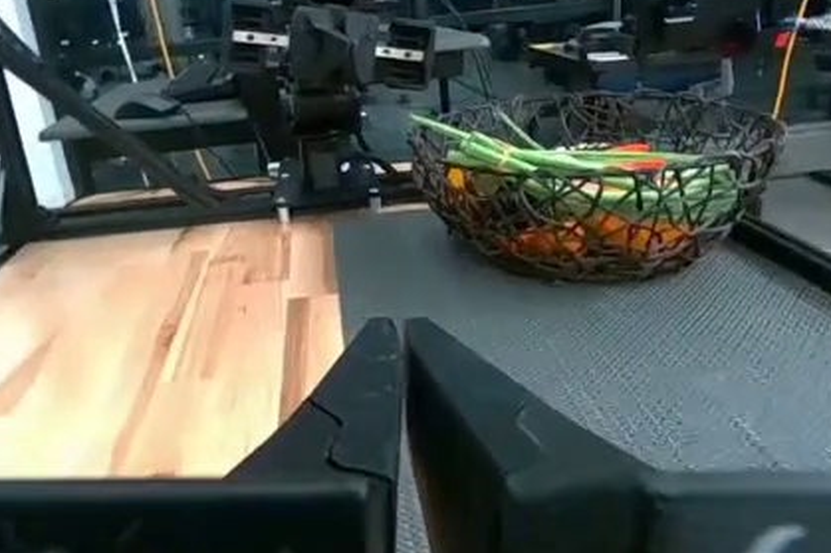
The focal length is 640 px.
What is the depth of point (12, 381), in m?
0.469
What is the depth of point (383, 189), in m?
0.768
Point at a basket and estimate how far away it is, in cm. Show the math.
Pixel: (613, 224)
Edge pixels: (422, 192), (763, 182)
Apparent size = √((763 - 422)² + (192 - 182)²) = 341 px
True size ≈ 26.2 cm
Depth = focal length × true size / apparent size = 640 × 26.2 / 341 = 49.2 cm
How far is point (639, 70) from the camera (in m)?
2.286
